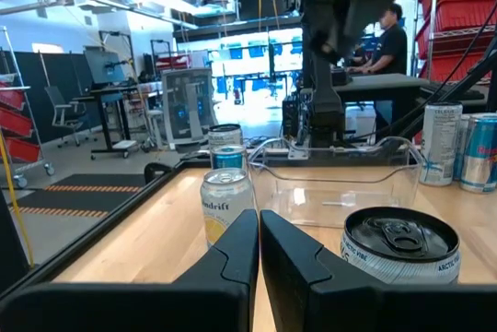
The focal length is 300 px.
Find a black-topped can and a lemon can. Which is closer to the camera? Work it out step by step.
Black-topped can: at (400, 244), depth ≈ 14.0 cm
Lemon can: at (226, 187), depth ≈ 34.9 cm
Compare the depths: 14.0 < 34.9
Answer: black-topped can
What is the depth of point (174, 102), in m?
2.381
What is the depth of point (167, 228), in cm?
50.7
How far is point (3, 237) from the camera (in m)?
1.246
